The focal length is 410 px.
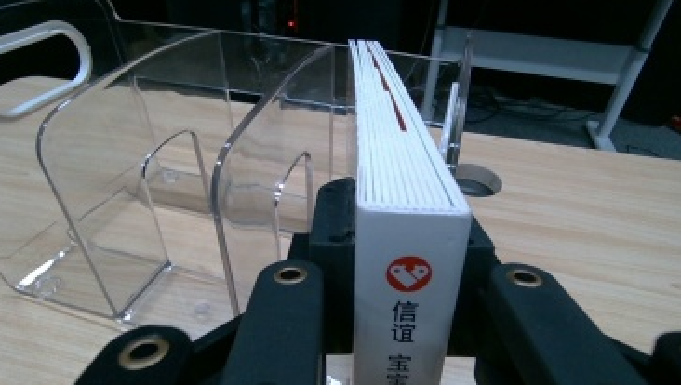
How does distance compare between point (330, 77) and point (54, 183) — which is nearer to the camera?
point (54, 183)

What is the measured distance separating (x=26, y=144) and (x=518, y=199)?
1.119ft

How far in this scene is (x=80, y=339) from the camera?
0.740ft

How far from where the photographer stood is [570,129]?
1.59m

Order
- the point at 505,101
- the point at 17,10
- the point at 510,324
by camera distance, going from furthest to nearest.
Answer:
the point at 505,101 > the point at 17,10 > the point at 510,324

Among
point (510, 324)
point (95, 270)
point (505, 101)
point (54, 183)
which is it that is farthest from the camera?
point (505, 101)

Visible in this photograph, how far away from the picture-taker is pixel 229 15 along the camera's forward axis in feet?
4.93

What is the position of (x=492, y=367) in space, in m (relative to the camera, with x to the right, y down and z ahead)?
(0.028, 0.032, 0.073)

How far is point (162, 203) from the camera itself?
31.8 centimetres

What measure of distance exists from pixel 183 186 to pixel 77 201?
0.483ft

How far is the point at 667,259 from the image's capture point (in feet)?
0.90

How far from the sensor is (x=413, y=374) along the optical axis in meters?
0.08

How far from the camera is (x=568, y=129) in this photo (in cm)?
158.7

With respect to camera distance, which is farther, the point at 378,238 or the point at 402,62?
the point at 402,62

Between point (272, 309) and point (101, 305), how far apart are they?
22.6cm

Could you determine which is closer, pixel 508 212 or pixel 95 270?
pixel 95 270

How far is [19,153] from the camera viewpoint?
0.24 meters

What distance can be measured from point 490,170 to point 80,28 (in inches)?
12.87

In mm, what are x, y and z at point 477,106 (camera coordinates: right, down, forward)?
(591, -369, 1735)

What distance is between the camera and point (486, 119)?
1.65 m

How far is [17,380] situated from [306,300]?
22.5 centimetres

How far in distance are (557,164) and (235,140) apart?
324 mm

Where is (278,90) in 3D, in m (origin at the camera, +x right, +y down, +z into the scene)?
(-0.026, -0.044, 0.175)
